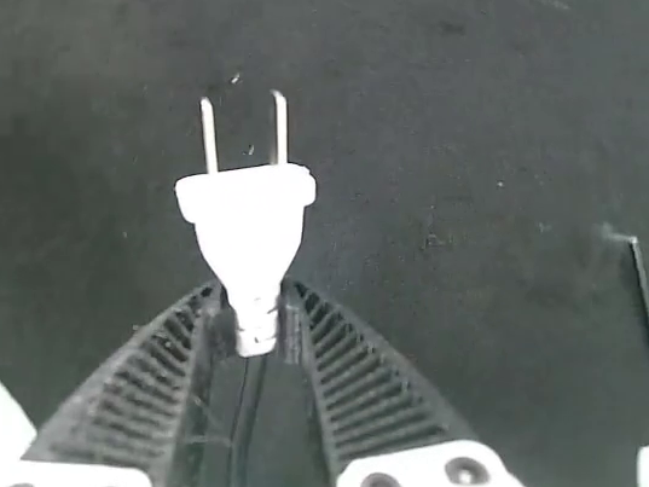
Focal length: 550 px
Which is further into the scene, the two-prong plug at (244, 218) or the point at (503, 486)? two-prong plug at (244, 218)
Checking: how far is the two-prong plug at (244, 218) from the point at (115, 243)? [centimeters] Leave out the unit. 10.2
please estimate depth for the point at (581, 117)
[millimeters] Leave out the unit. 258
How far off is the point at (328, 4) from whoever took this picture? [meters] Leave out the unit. 0.238
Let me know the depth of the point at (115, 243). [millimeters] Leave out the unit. 194
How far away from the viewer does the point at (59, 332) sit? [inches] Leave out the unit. 7.3
